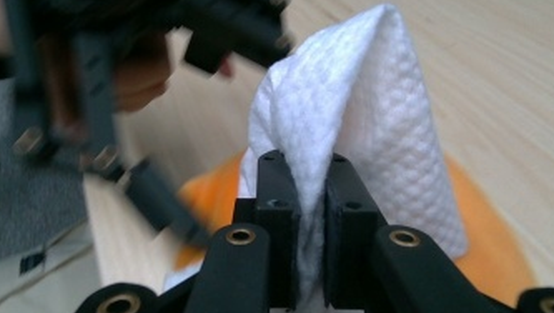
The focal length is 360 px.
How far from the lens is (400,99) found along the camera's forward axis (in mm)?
97

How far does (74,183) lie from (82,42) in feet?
3.667

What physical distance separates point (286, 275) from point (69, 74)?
0.111m

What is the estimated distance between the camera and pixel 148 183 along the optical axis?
4.50 inches

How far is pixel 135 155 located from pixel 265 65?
140 mm

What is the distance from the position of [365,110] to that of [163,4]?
9.4 centimetres

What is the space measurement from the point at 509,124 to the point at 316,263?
0.809 ft

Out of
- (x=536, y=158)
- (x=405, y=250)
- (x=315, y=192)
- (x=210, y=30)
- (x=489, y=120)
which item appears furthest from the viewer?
(x=489, y=120)

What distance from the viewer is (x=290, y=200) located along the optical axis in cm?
7.7

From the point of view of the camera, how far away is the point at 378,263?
0.066 metres

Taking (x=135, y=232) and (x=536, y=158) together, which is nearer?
(x=135, y=232)

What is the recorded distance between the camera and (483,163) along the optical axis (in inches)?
9.57

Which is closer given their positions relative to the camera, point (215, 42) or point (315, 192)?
point (315, 192)

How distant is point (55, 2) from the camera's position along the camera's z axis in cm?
11.8

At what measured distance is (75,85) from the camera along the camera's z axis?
131 millimetres

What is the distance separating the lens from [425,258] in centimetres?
6.2

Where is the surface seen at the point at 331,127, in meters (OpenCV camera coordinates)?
(0.013, -0.007, 0.085)

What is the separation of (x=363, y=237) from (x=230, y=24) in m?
0.107

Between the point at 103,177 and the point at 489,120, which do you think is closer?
the point at 103,177

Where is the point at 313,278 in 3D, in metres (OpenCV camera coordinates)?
(0.009, 0.029, 0.085)

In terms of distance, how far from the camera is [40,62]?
0.116m

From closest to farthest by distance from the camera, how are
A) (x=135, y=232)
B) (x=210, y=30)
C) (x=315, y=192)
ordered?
1. (x=315, y=192)
2. (x=210, y=30)
3. (x=135, y=232)

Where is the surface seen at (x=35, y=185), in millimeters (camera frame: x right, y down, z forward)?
(-741, 90, 1077)
